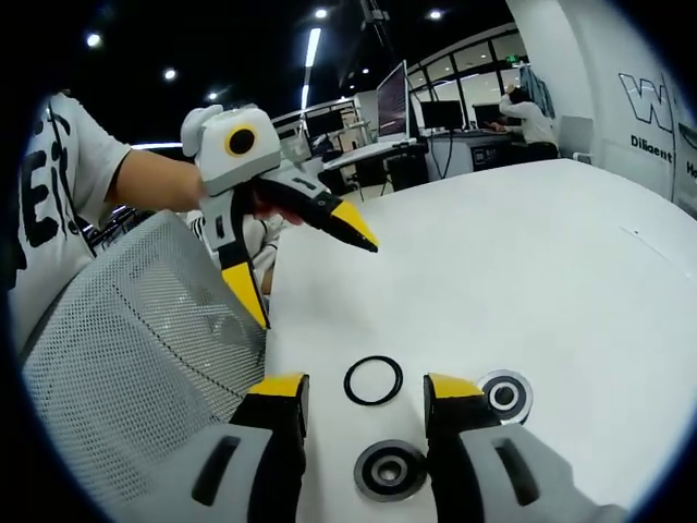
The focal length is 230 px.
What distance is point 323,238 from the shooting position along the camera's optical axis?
1.387ft

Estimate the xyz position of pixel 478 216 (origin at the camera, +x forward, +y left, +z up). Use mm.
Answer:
(346, -202, 87)

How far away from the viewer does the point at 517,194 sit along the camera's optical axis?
0.385 metres

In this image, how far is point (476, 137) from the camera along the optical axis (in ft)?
4.941

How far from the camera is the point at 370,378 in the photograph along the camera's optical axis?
0.542 ft

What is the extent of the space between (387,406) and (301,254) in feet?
0.993

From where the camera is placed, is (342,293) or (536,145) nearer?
(342,293)

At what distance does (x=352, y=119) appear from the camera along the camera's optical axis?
4112 millimetres

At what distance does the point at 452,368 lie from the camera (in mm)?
151

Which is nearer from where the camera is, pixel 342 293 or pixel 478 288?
pixel 478 288

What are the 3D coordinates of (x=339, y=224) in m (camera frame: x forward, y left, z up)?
(0.188, 0.016, 0.036)

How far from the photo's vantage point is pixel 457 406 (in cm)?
6.6

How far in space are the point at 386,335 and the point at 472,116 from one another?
4.049 metres

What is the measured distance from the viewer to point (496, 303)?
0.189 m

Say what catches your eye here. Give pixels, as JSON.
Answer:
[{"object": "mesh chair", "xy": [143, 361]}]

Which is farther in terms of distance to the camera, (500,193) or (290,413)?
(500,193)

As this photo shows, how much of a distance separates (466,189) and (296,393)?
528mm

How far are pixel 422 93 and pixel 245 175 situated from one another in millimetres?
4884
